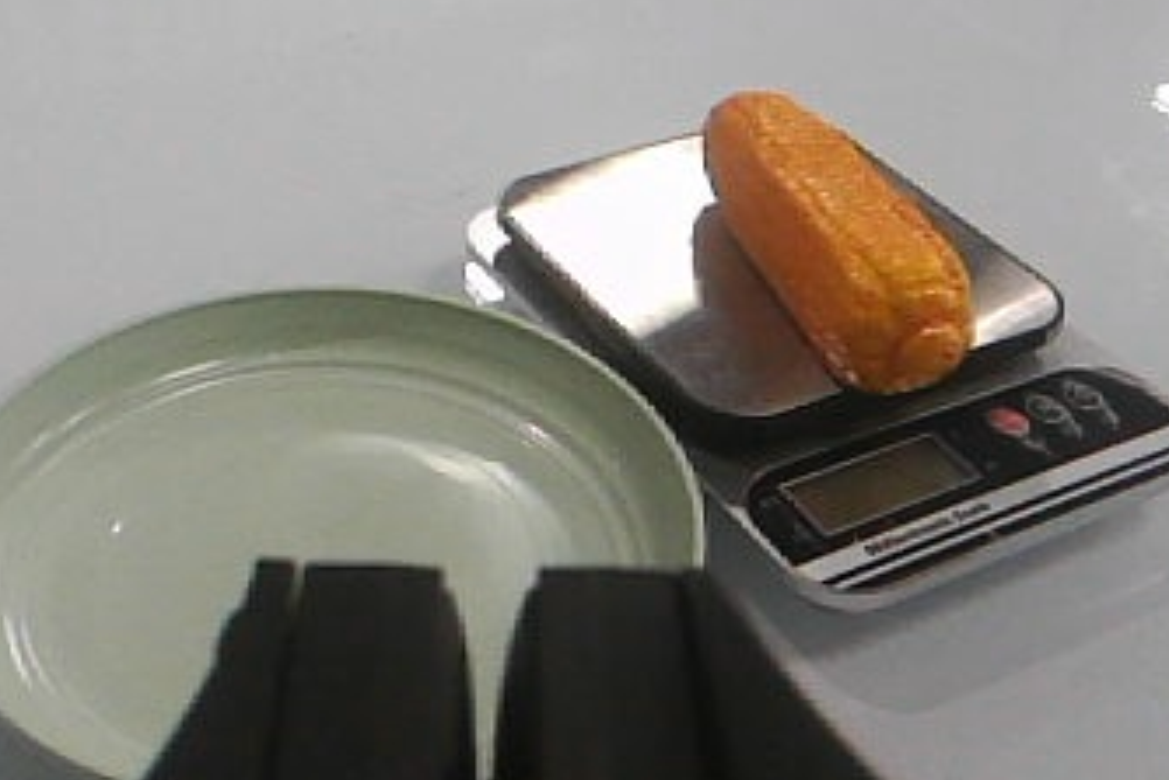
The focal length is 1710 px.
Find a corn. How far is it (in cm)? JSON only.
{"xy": [841, 243], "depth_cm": 47.6}
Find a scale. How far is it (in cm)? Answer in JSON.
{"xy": [873, 494], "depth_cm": 46.7}
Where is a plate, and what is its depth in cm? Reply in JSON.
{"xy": [313, 424], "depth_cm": 50.4}
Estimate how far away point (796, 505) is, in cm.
46.1
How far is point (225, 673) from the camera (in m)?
0.099
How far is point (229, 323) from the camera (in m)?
0.518
